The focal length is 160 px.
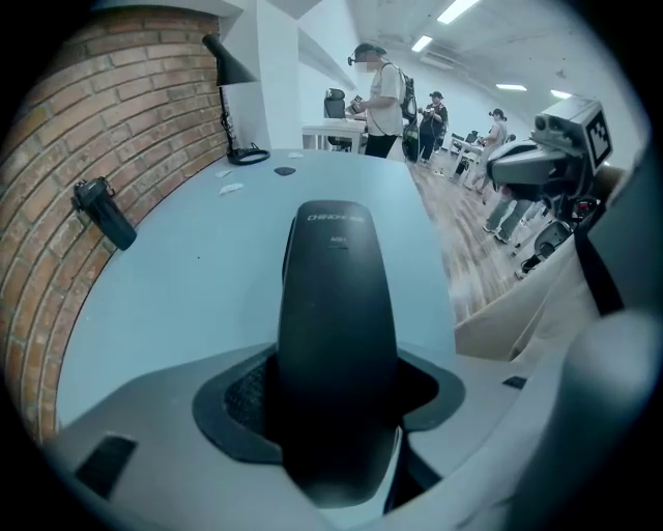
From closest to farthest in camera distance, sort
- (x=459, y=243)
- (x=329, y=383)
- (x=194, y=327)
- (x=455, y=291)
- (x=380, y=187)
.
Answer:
(x=329, y=383)
(x=194, y=327)
(x=380, y=187)
(x=455, y=291)
(x=459, y=243)

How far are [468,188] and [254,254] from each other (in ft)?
12.059

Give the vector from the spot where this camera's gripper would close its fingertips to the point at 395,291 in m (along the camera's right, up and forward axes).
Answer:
(0.081, 0.013, 0.098)

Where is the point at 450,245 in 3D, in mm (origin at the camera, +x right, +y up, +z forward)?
(1132, 170, 1287)

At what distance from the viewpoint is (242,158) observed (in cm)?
49.2

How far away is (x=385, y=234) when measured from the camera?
27.2 cm

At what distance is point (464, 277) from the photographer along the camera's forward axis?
107.8 cm

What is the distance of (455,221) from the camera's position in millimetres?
1536

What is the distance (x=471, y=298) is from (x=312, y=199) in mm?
1371

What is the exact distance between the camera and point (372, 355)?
81 millimetres

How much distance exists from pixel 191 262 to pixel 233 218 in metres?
0.120

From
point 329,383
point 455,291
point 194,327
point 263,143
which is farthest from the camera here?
point 455,291

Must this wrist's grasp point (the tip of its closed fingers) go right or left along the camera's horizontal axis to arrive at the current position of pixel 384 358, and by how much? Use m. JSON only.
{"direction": "right", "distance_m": 0.023}

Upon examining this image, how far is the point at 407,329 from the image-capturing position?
177 mm

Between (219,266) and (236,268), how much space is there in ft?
0.109

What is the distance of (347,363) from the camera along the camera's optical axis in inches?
3.06

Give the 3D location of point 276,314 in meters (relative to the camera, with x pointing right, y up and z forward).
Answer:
(-0.067, -0.063, 0.179)

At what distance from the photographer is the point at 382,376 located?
74mm

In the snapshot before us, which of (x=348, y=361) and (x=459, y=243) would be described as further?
(x=459, y=243)

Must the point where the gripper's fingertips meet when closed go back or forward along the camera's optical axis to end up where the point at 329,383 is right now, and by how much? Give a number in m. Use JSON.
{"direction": "back", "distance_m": 0.038}

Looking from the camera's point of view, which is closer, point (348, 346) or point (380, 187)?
point (348, 346)

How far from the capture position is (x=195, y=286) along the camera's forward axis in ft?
0.627

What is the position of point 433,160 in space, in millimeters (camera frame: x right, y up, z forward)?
(2445, 2469, 2975)

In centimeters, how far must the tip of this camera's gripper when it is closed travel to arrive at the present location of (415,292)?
15.0

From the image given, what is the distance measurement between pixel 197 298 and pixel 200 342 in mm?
65

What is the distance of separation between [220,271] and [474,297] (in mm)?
1535
